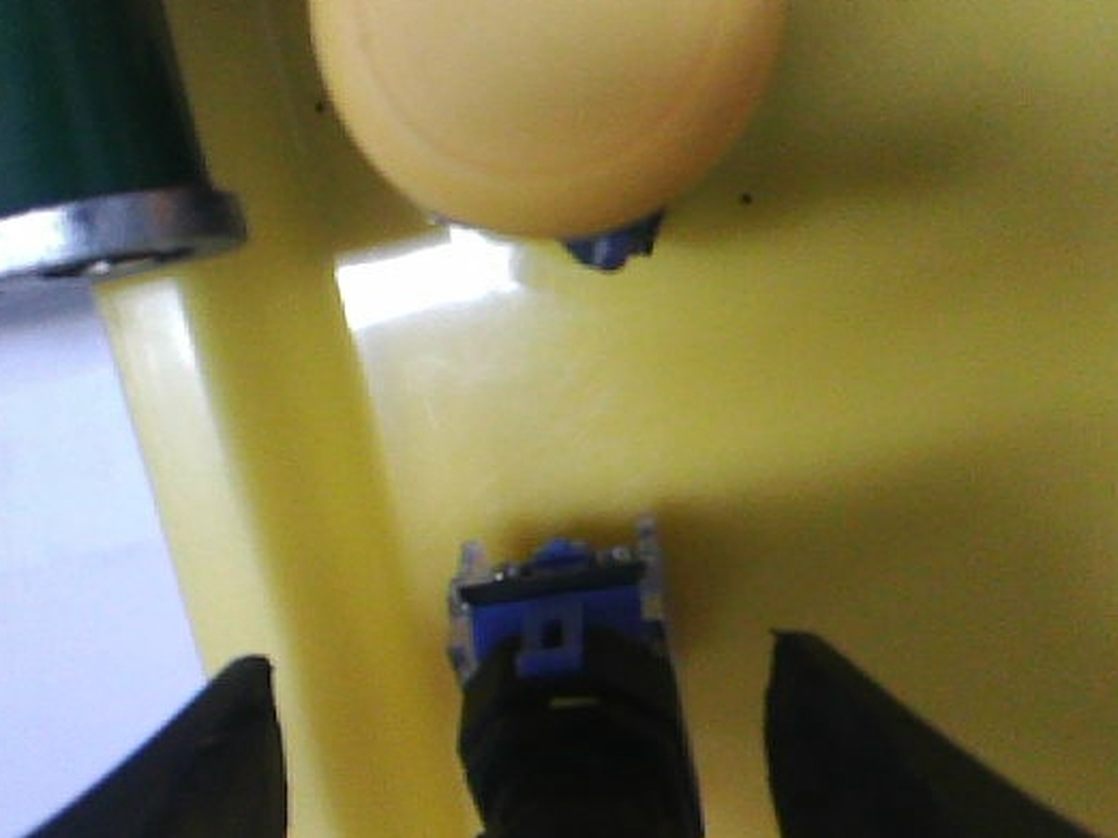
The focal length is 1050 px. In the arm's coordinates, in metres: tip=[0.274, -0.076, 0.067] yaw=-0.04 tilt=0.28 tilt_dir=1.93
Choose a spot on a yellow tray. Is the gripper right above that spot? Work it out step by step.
Yellow tray: pixel (894, 384)
Where the gripper would land: (540, 730)
Gap right in the image ≈ 0.051 m
Gap up in the image ≈ 0.034 m
Image right, in the arm's axes = (cos(yaw), sin(yaw)) = (cos(-0.04), sin(-0.04)) = (0.999, -0.040)
Image up, in the arm's axes = (-sin(yaw), cos(yaw)) = (0.040, 0.999)
Move = gap right · image right + gap up · image up = 0.051 · (0.999, -0.040) + 0.034 · (0.040, 0.999) = (0.052, 0.032) m
Goal = tip + move = (0.274, -0.076) + (0.052, 0.032) = (0.326, -0.044) m
Distance to move = √(0.052² + 0.032²) = 0.061 m
Lined up (within 0.02 m)? 0.061 ≥ 0.02, so no
